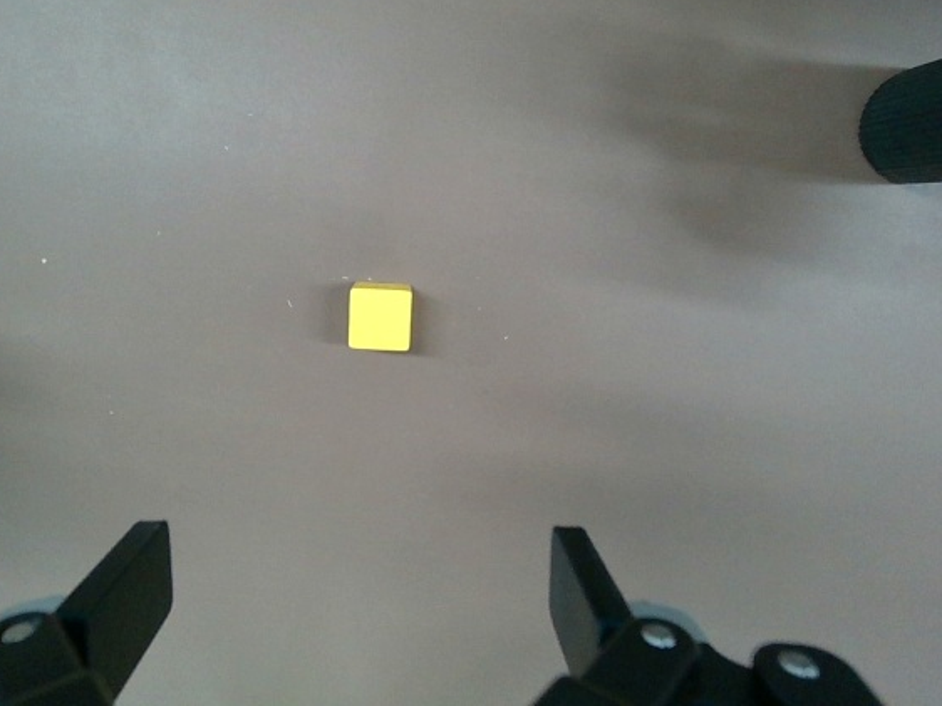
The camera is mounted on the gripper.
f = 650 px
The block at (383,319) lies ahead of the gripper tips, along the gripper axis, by 37 centimetres.
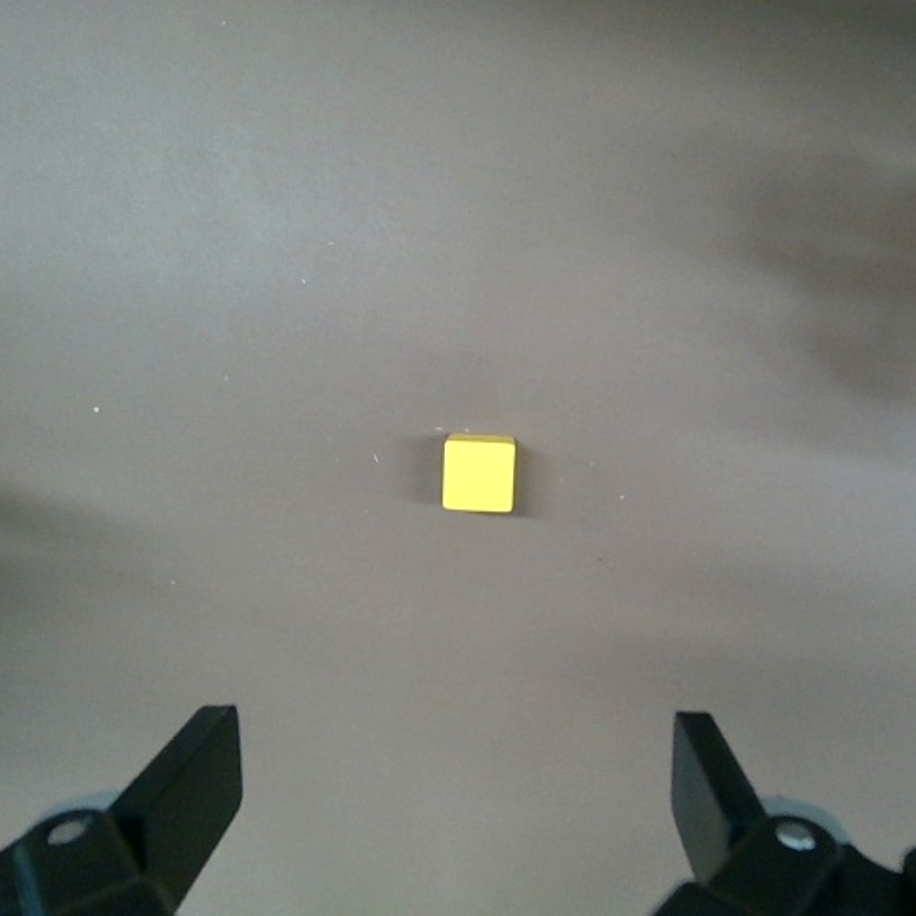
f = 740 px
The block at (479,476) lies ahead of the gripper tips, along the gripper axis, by 37 centimetres.
